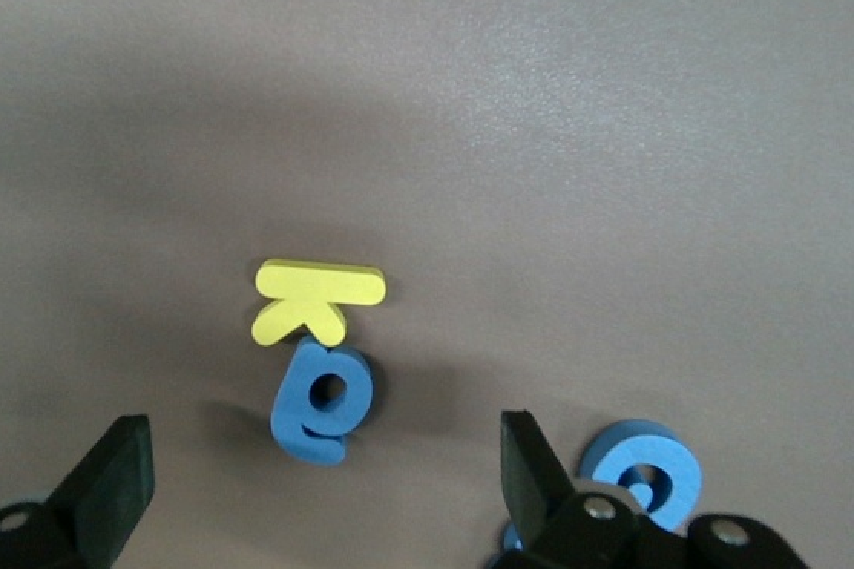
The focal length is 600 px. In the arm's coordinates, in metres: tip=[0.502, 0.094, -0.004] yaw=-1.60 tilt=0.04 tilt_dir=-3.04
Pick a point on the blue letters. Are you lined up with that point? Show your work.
Blue letters: at (321, 401)
Spot straight below the gripper: (327, 422)
Error right in the picture: about -0.002 m
Error up in the picture: about 0.006 m
Picture right, in the arm's axes = (cos(yaw), sin(yaw)) = (cos(-1.60), sin(-1.60)) = (-0.029, -1.000)
Picture up, in the arm's axes = (-sin(yaw), cos(yaw)) = (1.000, -0.029)
Move = error right * picture right + error up * picture up = -0.002 * (-0.029, -1.000) + 0.006 * (1.000, -0.029) = (0.006, 0.002) m
New position = tip + move = (0.502, 0.094) + (0.006, 0.002) = (0.508, 0.096) m
Distance to move = sqrt(0.006^2 + 0.002^2) = 0.006 m
Lined up (within 0.02 m)? 0.006 < 0.02, so yes
